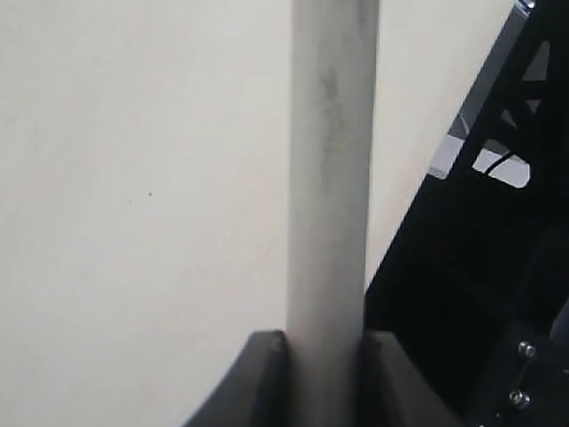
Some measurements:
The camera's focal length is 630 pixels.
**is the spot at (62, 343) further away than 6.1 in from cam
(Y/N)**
Y.

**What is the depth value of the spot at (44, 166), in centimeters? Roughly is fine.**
Roughly 27 cm.

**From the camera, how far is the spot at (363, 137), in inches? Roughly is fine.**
Roughly 4 in.

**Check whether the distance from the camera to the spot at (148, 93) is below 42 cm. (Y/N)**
Y.

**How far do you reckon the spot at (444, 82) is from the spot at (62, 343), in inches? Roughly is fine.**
Roughly 9 in.

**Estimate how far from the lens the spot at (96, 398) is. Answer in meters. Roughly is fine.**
Roughly 0.28 m.

